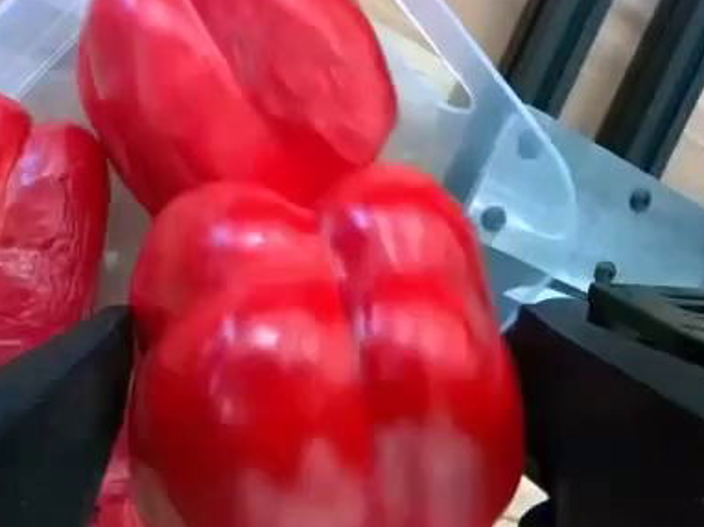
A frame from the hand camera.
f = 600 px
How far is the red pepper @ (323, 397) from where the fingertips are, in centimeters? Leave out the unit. 2.9
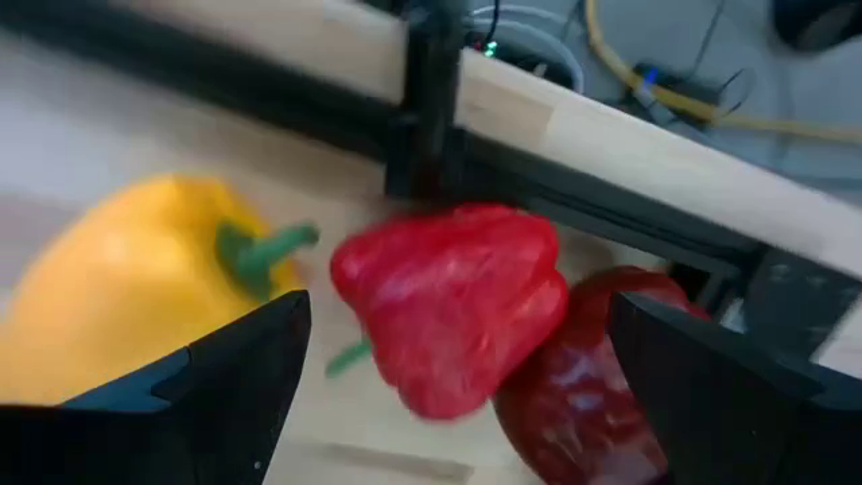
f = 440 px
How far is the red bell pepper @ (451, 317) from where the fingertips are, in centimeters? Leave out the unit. 2.8
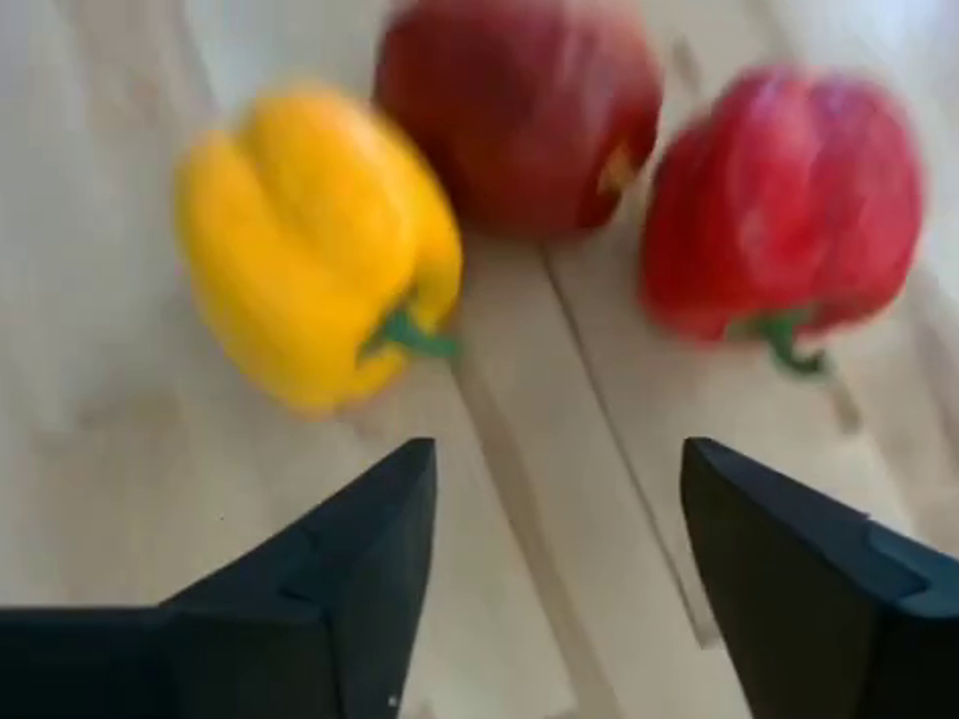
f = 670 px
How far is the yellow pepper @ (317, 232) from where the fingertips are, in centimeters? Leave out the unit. 9.0
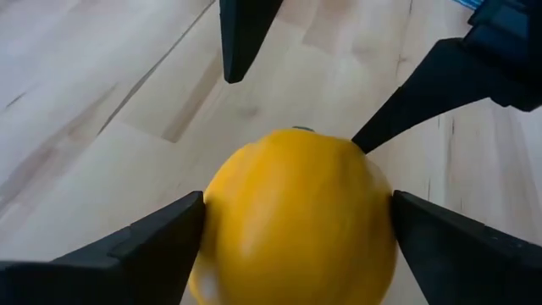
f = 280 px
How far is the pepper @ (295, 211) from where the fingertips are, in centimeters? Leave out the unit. 2.6
